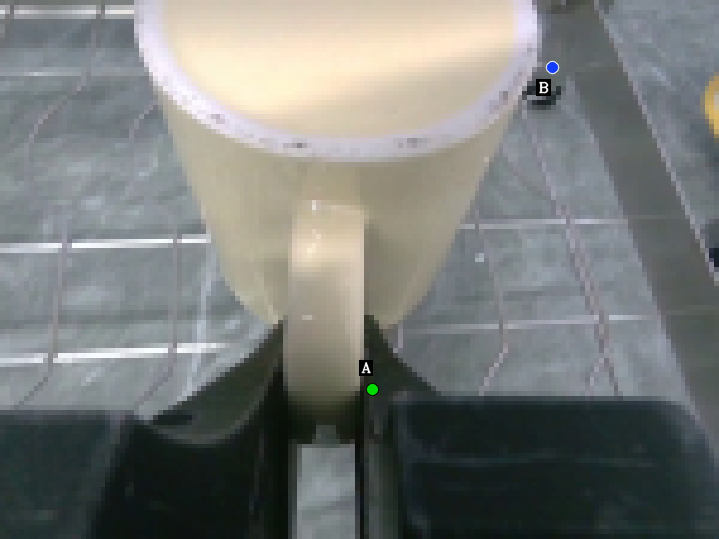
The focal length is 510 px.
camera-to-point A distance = 9.1 centimetres
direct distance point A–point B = 24.2 centimetres
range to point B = 27.0 centimetres
